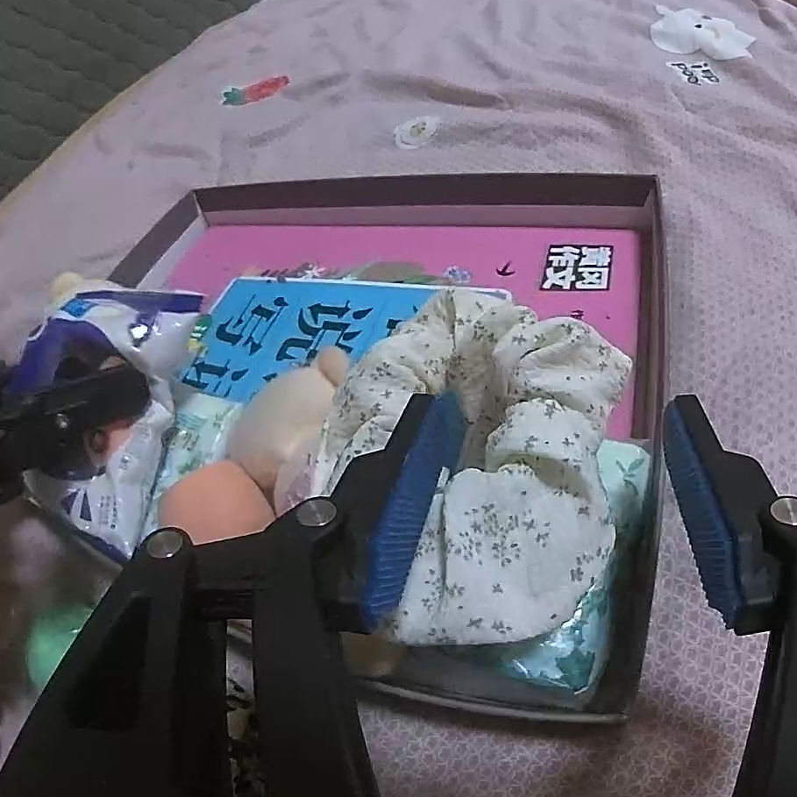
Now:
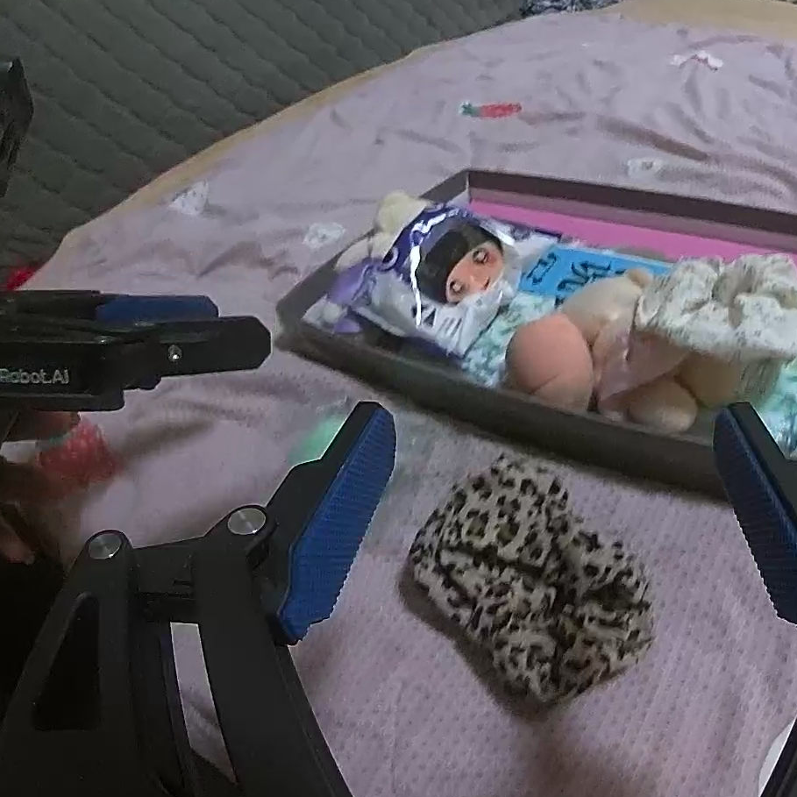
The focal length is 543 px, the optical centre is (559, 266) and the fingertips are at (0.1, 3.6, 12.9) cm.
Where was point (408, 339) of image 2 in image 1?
[83, 535]
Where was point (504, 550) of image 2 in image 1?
out of view
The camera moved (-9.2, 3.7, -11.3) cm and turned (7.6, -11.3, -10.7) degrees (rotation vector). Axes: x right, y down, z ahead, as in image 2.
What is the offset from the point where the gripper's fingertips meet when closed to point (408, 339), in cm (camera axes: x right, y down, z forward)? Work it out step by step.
Match in image 1: (83, 535)
Lens distortion: too large to triangulate
Depth ≈ 26.3 cm
Right of the camera ≈ -7.6 cm
Down from the camera ≈ 3.6 cm
Offset = (right, down, depth) − fingertips = (-7.6, 3.6, 26.3) − (0.1, 3.6, 12.9) = (-7.7, 0.0, 13.4) cm
Would the fingertips close on that exact spot? no
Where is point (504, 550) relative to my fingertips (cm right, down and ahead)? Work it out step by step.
Match in image 1: out of view, so can't triangulate
Depth ≈ 18.3 cm
Right of the camera ≈ -2.0 cm
Down from the camera ≈ 10.6 cm
Offset = (right, down, depth) − fingertips = (-2.0, 10.6, 18.3) − (0.1, 3.6, 12.9) = (-2.1, 7.0, 5.4) cm
Would the fingertips close on that exact spot? no
